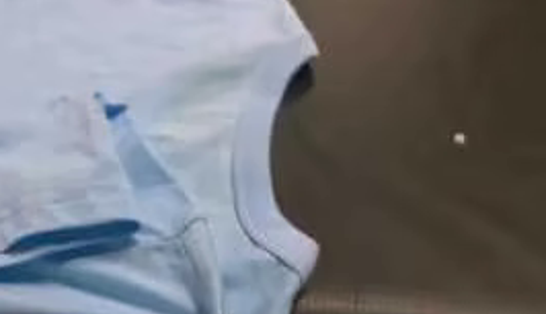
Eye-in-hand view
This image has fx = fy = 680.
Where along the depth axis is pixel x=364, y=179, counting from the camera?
about 12.0 in

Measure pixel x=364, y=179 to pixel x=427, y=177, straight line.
about 1.1 in

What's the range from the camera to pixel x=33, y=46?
about 13.7 in

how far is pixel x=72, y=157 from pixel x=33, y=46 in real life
about 4.0 in

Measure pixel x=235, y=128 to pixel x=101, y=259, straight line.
about 3.6 in

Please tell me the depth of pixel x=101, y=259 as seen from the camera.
about 10.0 in

